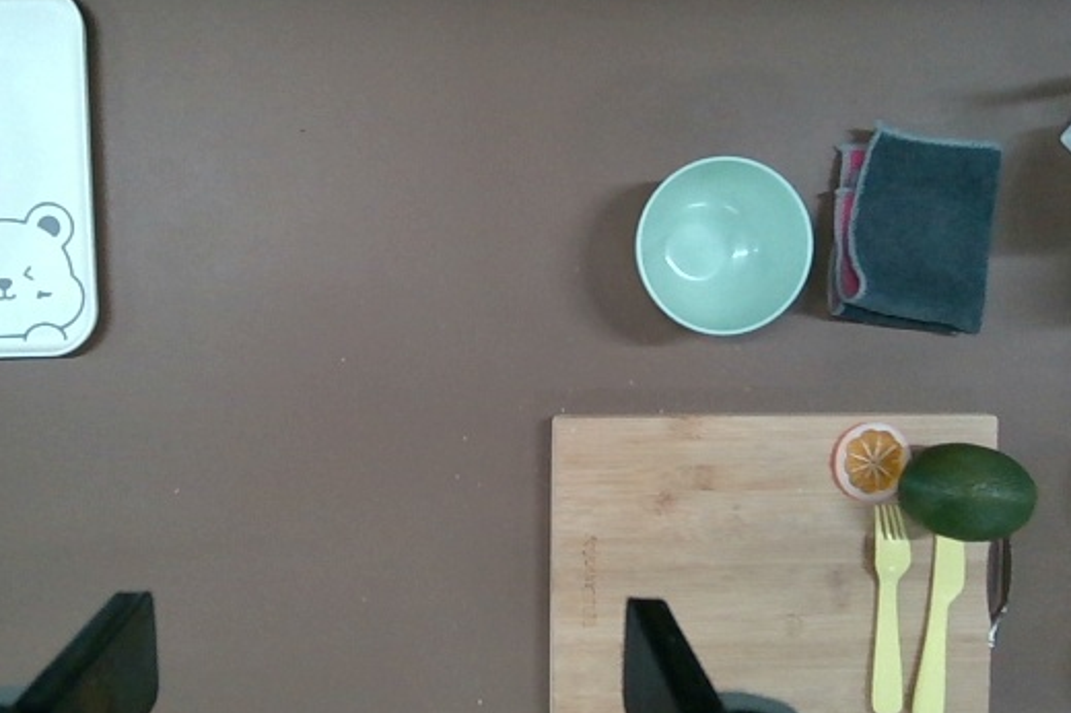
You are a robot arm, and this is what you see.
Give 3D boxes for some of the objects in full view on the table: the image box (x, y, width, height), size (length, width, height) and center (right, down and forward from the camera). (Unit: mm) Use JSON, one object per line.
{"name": "folded cloth", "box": [830, 126, 171, 208], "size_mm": [139, 116, 41], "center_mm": [272, -90, 596]}
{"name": "mint green bowl", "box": [636, 157, 178, 179], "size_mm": [118, 110, 49], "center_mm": [128, -77, 576]}

